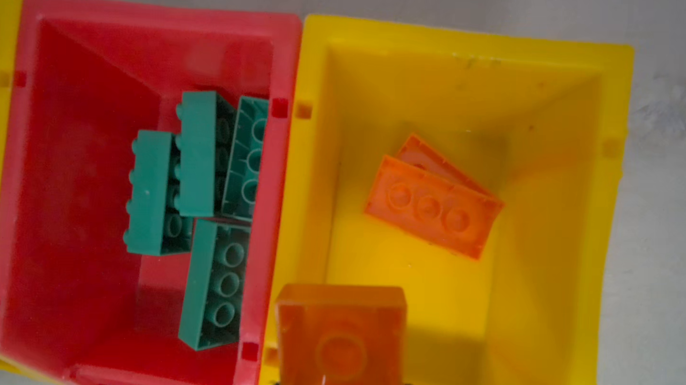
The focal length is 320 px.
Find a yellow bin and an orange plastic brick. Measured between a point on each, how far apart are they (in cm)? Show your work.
Yellow bin: pixel (518, 107), depth ≈ 14.9 cm
Orange plastic brick: pixel (340, 323), depth ≈ 8.1 cm
Difference in the image plane ≈ 11.1 cm
Depth difference = 14.9 - 8.1 = 6.8 cm
Distance = √(difference in the image plane² + depth difference²) = √(11.1² + 6.8²) = 13.0 cm
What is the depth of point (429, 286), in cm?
19.2
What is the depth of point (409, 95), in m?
0.154
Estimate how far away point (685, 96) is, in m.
0.182
